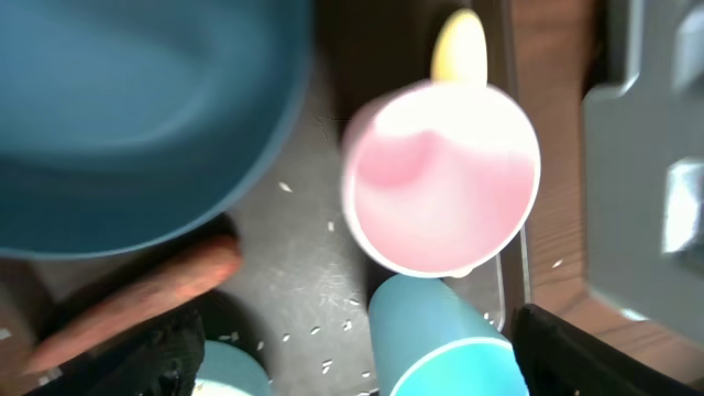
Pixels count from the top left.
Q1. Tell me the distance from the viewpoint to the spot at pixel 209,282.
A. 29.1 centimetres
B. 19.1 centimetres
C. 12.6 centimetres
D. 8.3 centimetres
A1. B

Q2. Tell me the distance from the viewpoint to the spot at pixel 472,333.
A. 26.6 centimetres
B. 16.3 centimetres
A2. B

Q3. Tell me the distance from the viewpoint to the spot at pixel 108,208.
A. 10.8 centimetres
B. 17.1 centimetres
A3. B

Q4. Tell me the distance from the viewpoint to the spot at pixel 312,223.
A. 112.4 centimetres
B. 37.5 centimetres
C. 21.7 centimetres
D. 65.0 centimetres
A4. C

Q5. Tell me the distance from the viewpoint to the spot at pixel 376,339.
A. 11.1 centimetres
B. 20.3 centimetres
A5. B

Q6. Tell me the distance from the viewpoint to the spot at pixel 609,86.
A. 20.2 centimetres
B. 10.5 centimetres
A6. A

